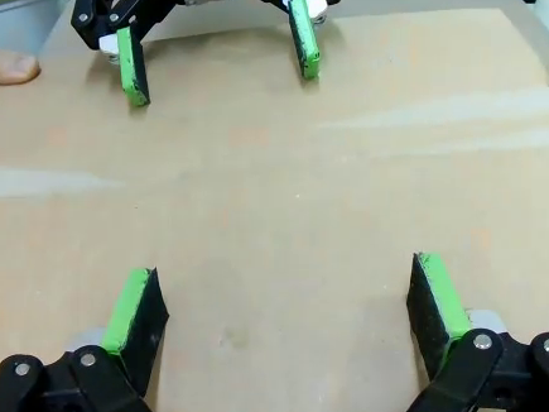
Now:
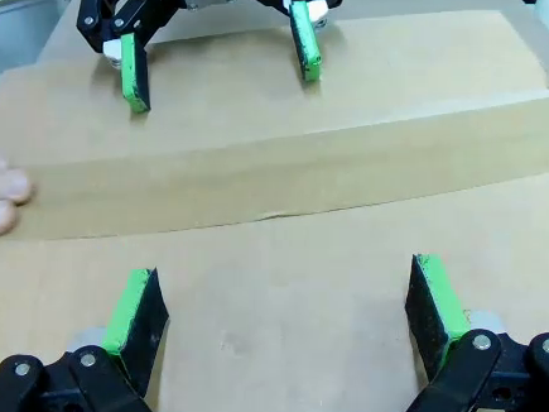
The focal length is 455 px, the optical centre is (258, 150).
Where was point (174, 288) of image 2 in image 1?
[174, 286]
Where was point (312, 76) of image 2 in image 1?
[310, 73]
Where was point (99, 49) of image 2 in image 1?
[94, 46]
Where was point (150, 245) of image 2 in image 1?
[149, 243]
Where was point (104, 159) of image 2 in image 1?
[101, 157]
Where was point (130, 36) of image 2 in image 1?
[126, 30]
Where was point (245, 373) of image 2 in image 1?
[242, 373]
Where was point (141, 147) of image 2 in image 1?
[139, 144]
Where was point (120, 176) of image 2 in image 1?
[117, 173]
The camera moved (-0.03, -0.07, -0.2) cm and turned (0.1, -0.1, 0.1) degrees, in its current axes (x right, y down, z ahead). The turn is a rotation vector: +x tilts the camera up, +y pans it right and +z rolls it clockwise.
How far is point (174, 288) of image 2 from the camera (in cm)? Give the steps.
Same point in image 1: (174, 286)
Lens distortion: small
With the camera's turn undone = (174, 286) rotated by (-0.1, 0.1, -0.1) degrees = (175, 287)
Shift in x = 175 - 174 = 1 px, too small to triangulate
Depth: about 15.4 cm
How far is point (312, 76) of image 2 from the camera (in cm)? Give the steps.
Same point in image 1: (310, 73)
Lens distortion: small
With the camera's turn undone = (310, 73) rotated by (-0.1, 0.1, -0.1) degrees = (311, 74)
Shift in y = 74 - 76 = -2 px, too small to triangulate
Depth: about 21.9 cm
